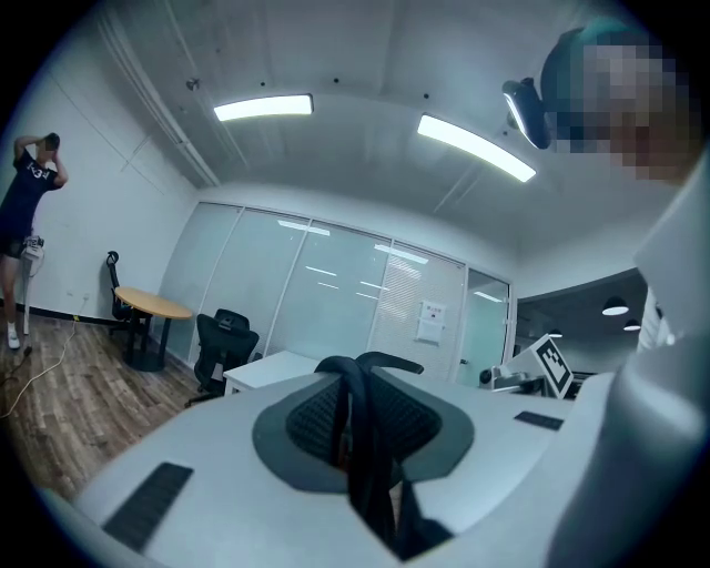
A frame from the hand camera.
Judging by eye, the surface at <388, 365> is 64 centimetres from the camera.
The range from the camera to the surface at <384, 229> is 208 centimetres.
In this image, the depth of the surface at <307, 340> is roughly 174 centimetres.
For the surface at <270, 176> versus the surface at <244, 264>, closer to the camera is the surface at <244, 264>.
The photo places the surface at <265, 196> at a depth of 212 centimetres.
